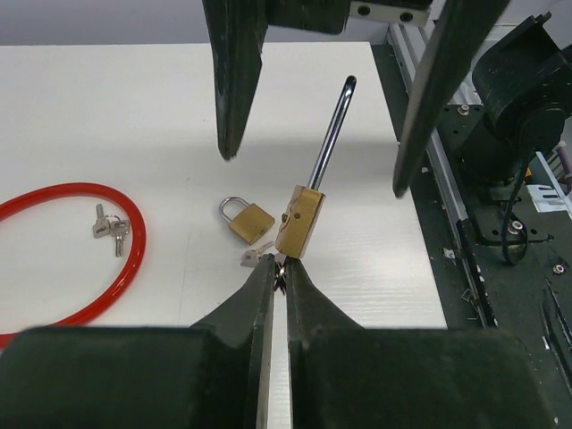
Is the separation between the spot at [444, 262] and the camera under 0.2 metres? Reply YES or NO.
NO
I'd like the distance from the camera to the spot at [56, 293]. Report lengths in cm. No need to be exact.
32 centimetres
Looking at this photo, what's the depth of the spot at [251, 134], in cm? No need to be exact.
43 centimetres
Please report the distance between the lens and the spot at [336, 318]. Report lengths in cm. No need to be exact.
8 centimetres
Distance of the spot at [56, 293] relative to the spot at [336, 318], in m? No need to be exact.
0.33 metres
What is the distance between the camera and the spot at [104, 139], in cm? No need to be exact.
42 centimetres
